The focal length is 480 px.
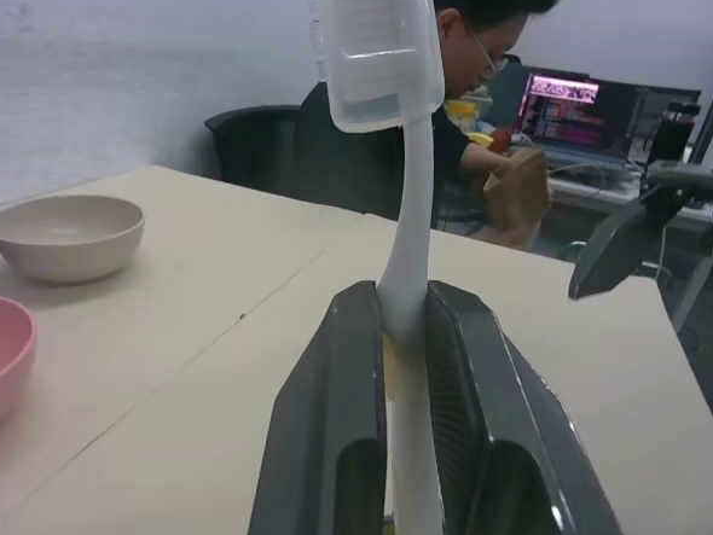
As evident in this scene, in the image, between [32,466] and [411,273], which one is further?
[32,466]

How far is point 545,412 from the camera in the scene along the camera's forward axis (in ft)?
0.20

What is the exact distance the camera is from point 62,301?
45.5 cm

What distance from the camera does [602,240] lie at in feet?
0.69

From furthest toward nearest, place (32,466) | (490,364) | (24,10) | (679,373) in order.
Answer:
(24,10)
(679,373)
(32,466)
(490,364)

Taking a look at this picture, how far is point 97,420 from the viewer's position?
0.33m

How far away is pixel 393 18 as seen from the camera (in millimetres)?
101

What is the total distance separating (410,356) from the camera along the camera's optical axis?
9.4 cm

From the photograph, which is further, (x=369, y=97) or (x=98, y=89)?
(x=98, y=89)

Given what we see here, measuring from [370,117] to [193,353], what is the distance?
35.5cm

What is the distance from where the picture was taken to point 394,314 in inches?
3.66

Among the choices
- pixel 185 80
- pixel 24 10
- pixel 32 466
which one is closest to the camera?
pixel 32 466

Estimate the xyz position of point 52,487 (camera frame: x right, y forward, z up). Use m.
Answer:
(-0.180, 0.283, -0.131)

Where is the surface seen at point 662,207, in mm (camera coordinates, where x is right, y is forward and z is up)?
(142, 216, 28)

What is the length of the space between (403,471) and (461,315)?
0.04 m

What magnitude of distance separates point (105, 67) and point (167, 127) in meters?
0.15

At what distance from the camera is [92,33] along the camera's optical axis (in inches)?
28.79

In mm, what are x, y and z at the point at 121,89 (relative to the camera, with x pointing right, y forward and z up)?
(-391, 797, 297)

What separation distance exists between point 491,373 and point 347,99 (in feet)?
0.22

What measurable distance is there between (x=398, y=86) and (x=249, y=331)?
14.73 inches

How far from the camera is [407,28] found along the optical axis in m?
0.10

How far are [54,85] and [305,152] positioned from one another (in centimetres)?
38.6

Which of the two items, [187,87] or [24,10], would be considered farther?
[187,87]
